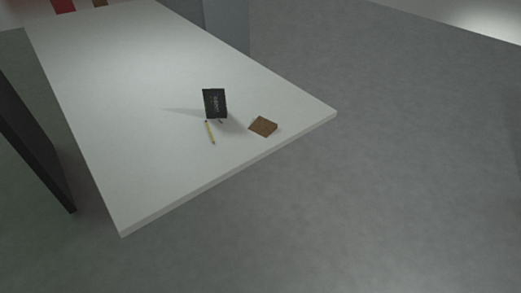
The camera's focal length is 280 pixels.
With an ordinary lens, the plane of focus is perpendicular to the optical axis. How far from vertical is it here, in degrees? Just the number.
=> 44
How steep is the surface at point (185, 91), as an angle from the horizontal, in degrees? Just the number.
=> 0
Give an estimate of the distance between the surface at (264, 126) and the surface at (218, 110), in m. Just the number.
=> 0.183
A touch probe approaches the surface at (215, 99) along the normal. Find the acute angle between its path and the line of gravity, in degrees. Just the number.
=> 90
